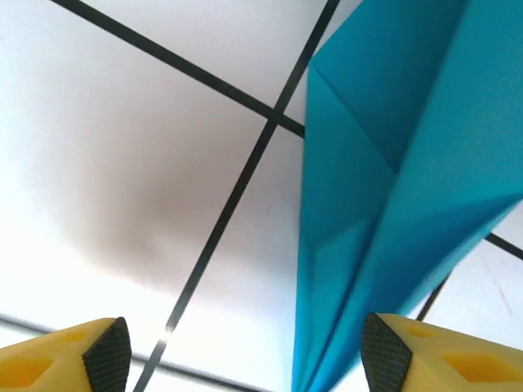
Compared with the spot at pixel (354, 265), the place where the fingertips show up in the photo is lower.
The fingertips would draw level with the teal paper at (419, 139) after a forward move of 6.1 centimeters.
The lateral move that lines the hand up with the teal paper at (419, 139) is 6.4 centimeters to the right.
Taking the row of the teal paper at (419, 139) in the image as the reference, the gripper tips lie below it.
